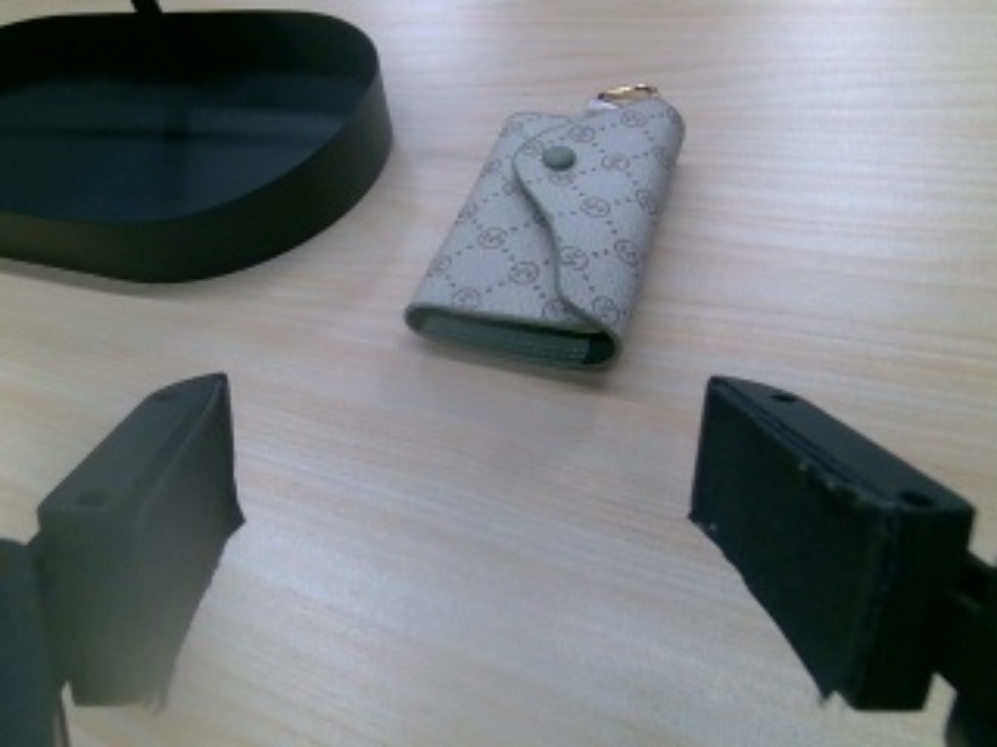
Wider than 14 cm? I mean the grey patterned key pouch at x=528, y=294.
nope
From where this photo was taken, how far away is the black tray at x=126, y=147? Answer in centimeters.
about 32.5 cm
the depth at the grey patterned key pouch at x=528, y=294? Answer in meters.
about 0.191 m
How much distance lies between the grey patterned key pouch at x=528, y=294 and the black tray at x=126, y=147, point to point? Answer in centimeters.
about 23.2 cm
